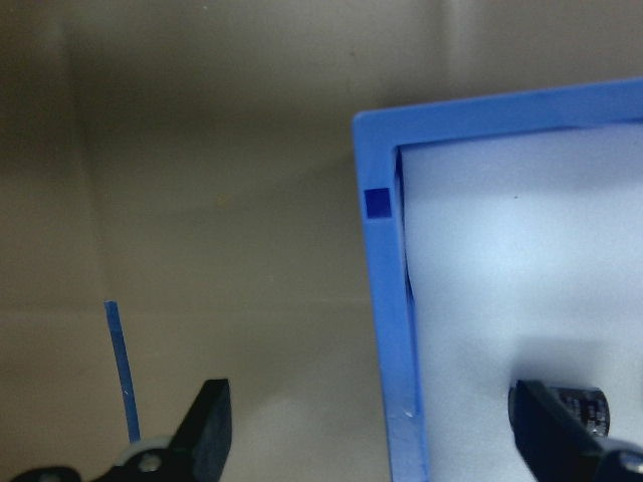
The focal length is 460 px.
the spot at (156, 149) distance from lens: 11.8 inches
the spot at (617, 189) range from camera: 9.7 inches
the spot at (285, 427) vs the spot at (513, 105) closest: The spot at (513, 105)
the spot at (29, 28) depth estimate: 11.5 inches
